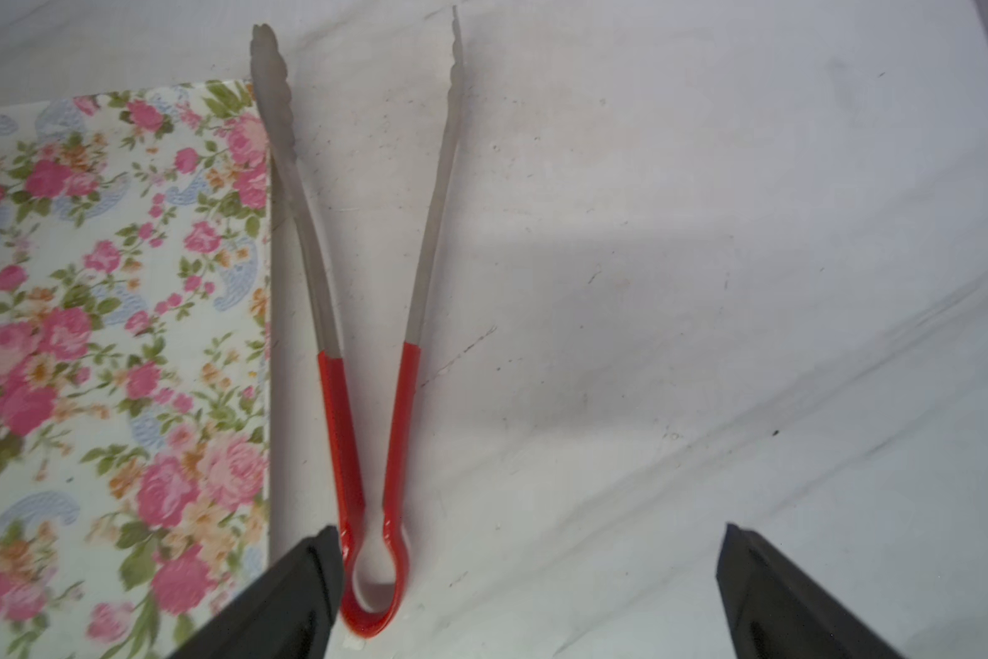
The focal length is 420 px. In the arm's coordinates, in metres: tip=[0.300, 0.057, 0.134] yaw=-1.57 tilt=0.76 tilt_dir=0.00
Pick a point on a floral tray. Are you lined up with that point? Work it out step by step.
Floral tray: at (99, 202)
Going straight down, the gripper lands at: (526, 502)
Offset right in the picture ≈ -0.249 m
Offset up in the picture ≈ 0.150 m
Picture right, in the arm's axes = (cos(yaw), sin(yaw)) = (cos(-1.57), sin(-1.57)) = (0.001, -1.000)
Picture up, in the arm's axes = (-sin(yaw), cos(yaw)) = (1.000, 0.001)
Move = offset right · picture right + offset up · picture up = -0.249 · (0.001, -1.000) + 0.150 · (1.000, 0.001) = (0.150, 0.249) m
New position = tip + move = (0.300, 0.057) + (0.150, 0.249) = (0.450, 0.306) m
Distance to move = √(0.150² + 0.249²) = 0.291 m
Lined up (within 0.02 m)? 0.291 ≥ 0.02, so no
